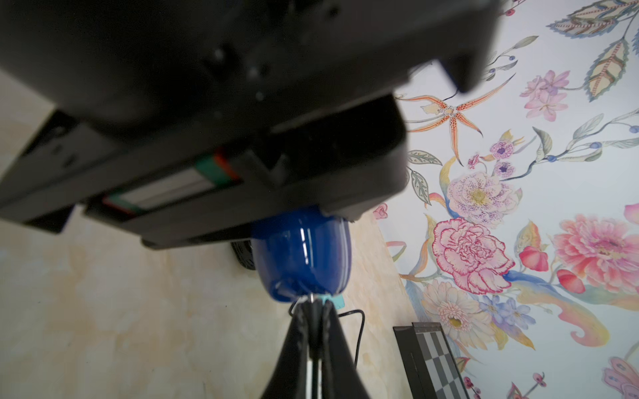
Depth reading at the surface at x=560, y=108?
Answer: about 44.2cm
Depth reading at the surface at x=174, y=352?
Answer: about 15.8cm
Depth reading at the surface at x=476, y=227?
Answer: about 49.6cm
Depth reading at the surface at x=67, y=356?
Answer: about 12.3cm
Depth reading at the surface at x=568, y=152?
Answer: about 42.8cm
